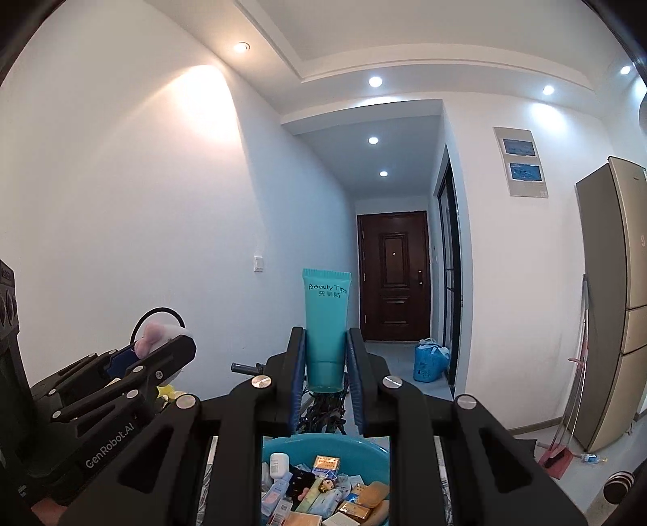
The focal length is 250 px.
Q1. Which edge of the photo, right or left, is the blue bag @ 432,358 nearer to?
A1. Right

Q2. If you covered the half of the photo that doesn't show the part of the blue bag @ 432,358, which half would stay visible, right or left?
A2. Right

